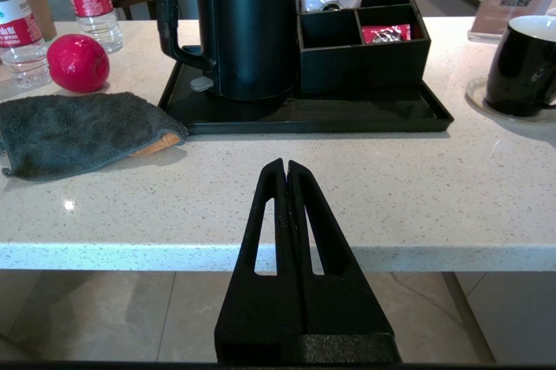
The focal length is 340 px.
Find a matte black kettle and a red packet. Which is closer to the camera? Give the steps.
Matte black kettle: pixel (246, 60), depth: about 42.7 cm
Red packet: pixel (378, 34), depth: about 47.9 cm
Compare the depths: 42.7 < 47.9
Closer: matte black kettle
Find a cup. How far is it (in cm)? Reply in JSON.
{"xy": [538, 63], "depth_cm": 37.5}
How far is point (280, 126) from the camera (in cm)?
40.8
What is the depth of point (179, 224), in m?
0.32
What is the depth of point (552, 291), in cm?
78.4
